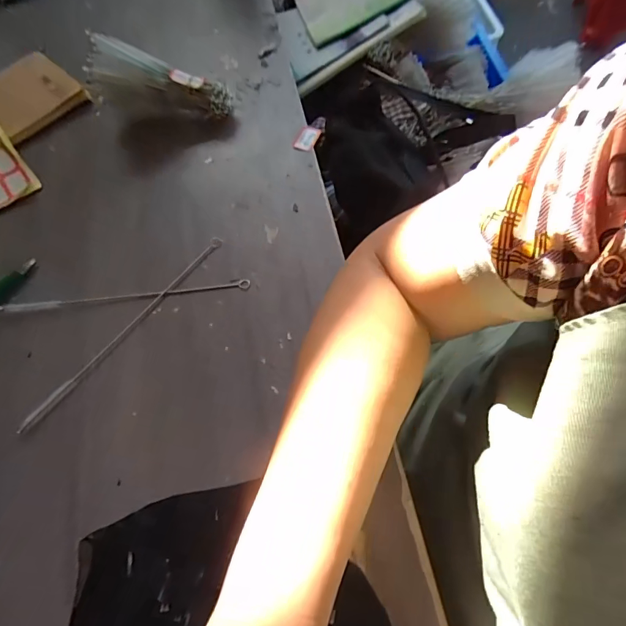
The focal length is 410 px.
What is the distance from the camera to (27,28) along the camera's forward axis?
2.192 feet

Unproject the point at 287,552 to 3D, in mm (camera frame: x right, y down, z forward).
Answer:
(-9, 106, 187)

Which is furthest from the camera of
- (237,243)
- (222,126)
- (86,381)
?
(222,126)

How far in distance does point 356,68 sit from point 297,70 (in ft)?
0.352

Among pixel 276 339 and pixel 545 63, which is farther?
pixel 545 63

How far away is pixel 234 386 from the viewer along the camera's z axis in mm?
375

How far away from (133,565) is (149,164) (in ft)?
1.275

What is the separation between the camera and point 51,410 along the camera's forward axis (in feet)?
1.304

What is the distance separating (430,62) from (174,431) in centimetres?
73.2

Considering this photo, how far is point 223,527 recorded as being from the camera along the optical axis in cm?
32.9

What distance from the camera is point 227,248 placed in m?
0.440

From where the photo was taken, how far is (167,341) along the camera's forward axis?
402 millimetres

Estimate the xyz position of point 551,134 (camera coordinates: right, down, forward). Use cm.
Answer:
(10.7, -8.0, 17.0)

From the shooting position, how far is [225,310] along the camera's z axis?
1.345ft

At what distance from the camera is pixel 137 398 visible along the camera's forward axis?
1.261 feet

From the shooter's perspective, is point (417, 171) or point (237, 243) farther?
point (417, 171)

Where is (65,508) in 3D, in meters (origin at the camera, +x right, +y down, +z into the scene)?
(-0.190, 0.154, 0.359)

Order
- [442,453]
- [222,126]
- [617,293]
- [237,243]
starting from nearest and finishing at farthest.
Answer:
[617,293] → [442,453] → [237,243] → [222,126]

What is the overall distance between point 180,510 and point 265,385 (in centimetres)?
11.4

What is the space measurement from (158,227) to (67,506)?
0.266m

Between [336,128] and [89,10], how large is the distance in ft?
1.407

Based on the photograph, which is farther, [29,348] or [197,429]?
[29,348]

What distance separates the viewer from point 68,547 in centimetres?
34.7
